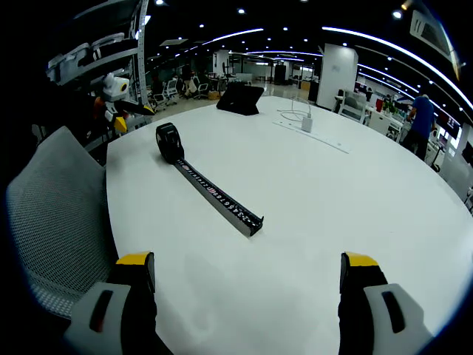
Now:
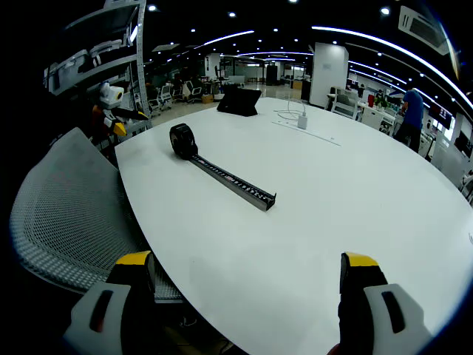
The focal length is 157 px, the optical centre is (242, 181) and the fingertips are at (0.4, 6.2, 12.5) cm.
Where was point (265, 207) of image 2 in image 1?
[249, 232]
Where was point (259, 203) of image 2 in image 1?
[243, 226]
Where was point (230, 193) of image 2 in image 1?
[212, 210]
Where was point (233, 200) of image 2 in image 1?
[214, 219]
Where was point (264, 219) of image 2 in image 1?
[248, 246]
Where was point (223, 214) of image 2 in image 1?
[200, 235]
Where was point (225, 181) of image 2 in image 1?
[208, 194]
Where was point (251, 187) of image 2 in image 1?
[235, 205]
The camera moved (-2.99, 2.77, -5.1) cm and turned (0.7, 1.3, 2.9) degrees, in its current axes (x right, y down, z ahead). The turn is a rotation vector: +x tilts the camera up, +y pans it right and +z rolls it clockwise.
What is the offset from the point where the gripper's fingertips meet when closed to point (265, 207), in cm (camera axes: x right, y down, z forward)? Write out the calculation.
Match in image 1: (249, 232)
Lens distortion: small
Without the rotation = (249, 232) rotated by (-0.7, -1.3, -2.9) degrees = (248, 234)
Parallax in y = 234 - 207 = 27 px
Pixels from centre = 234 - 181 = 53 px
Depth = (focal length * move down - pixels from centre * move ahead) / parallax = (157 * 2.77 - 53 * (-5.1)) / 27 = (434.89 - (-270.3)) / 27 = 705.19 / 27 = 26.1 cm
Right of the camera = (x - centre x) * depth / focal length = (265 - 242) * 26.1 / 157 = 3.8 cm
Down from the camera = (y - centre y) * depth / focal length = (207 - 181) * 26.1 / 157 = 4.3 cm
From the fingertips = (right, down, depth) - fingertips = (3.8, 4.3, 26.1) - (0.4, 6.2, 12.5) = (3.4, -1.9, 13.6) cm
Is that point where the fingertips would close? no
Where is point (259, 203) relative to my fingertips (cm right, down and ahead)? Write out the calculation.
Match in image 1: (243, 226)
Lens distortion: small
Without the rotation = (243, 226) rotated by (-0.7, -1.3, -2.9) degrees = (242, 228)
Parallax in y = 228 - 203 = 25 px
Pixels from centre = 228 - 181 = 47 px
Depth = (focal length * move down - pixels from centre * move ahead) / parallax = (157 * 2.77 - 47 * (-5.1)) / 25 = (434.89 - (-239.7)) / 25 = 674.59 / 25 = 27.0 cm
Right of the camera = (x - centre x) * depth / focal length = (259 - 242) * 27.0 / 157 = 2.9 cm
Down from the camera = (y - centre y) * depth / focal length = (203 - 181) * 27.0 / 157 = 3.8 cm
From the fingertips = (right, down, depth) - fingertips = (2.9, 3.8, 27.0) - (0.4, 6.2, 12.5) = (2.5, -2.4, 14.5) cm
Is that point where the fingertips would close? no
